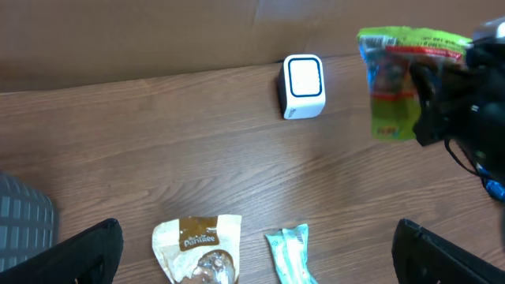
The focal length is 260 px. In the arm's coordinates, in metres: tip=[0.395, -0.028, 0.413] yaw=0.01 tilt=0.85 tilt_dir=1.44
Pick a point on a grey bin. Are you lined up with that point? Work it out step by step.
Grey bin: pixel (28, 213)
Going straight down, the gripper lands at: (216, 242)
Gap right in the picture ≈ -0.270 m
Gap up in the picture ≈ 0.034 m
Picture right, in the arm's axes = (cos(yaw), sin(yaw)) = (cos(0.01), sin(0.01)) = (1.000, 0.010)
Picture up, in the arm's axes = (-sin(yaw), cos(yaw)) = (-0.010, 1.000)
Move = gap right × picture right + gap up × picture up = -0.270 × (1.000, 0.010) + 0.034 × (-0.010, 1.000) = (-0.270, 0.031) m
Target = tip + move = (0.395, -0.028) + (-0.270, 0.031) = (0.125, 0.003) m
Length of the move = √((-0.270)² + 0.031²) = 0.272 m
Lined up (within 0.02 m)? 0.272 ≥ 0.02, so no
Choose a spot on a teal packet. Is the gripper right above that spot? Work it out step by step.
Teal packet: pixel (288, 241)
Going straight down, the gripper lands at: (216, 242)
Gap right in the picture ≈ 0.135 m
Gap up in the picture ≈ 0.004 m
Picture right, in the arm's axes = (cos(yaw), sin(yaw)) = (cos(0.01), sin(0.01)) = (1.000, 0.010)
Picture up, in the arm's axes = (-sin(yaw), cos(yaw)) = (-0.010, 1.000)
Move = gap right × picture right + gap up × picture up = 0.135 × (1.000, 0.010) + 0.004 × (-0.010, 1.000) = (0.135, 0.005) m
Target = tip + move = (0.395, -0.028) + (0.135, 0.005) = (0.530, -0.023) m
Length of the move = √(0.135² + 0.005²) = 0.135 m
Lined up (within 0.02 m)? 0.135 ≥ 0.02, so no
